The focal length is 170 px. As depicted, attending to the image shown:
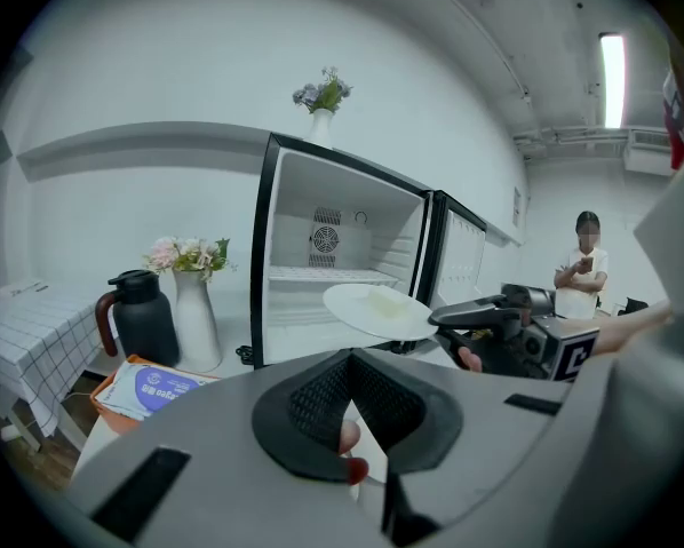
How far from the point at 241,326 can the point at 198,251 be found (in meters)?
0.354

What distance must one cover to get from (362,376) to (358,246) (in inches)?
21.27

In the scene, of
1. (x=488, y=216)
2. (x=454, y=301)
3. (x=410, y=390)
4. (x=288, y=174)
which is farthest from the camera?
(x=488, y=216)

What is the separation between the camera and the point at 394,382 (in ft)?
0.233

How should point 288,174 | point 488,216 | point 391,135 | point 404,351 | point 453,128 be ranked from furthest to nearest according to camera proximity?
point 488,216 → point 453,128 → point 391,135 → point 404,351 → point 288,174

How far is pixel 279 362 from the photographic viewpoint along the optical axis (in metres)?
0.343

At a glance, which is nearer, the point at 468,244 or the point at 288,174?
the point at 288,174

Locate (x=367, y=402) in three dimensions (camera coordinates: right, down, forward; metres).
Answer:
(0.015, 0.076, 0.089)

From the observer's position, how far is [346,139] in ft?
2.274

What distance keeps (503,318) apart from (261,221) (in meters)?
0.368

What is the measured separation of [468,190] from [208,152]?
1.788 m

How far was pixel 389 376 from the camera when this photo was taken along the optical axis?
0.244ft

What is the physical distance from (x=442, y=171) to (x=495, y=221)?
1135 millimetres

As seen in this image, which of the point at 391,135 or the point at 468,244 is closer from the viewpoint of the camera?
the point at 468,244

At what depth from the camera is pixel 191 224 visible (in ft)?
2.091

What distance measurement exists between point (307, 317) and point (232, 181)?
70.7cm

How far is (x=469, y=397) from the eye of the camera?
0.050 metres

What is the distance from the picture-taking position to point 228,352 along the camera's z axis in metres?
0.400

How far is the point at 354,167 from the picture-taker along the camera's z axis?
31.5cm

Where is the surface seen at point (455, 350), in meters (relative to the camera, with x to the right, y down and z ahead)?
(0.129, 0.090, 0.168)

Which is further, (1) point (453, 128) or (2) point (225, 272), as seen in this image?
(1) point (453, 128)

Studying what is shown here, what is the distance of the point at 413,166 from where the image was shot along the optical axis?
877mm

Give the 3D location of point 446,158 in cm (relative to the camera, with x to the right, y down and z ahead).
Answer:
(75.7, -83.4, 97.9)
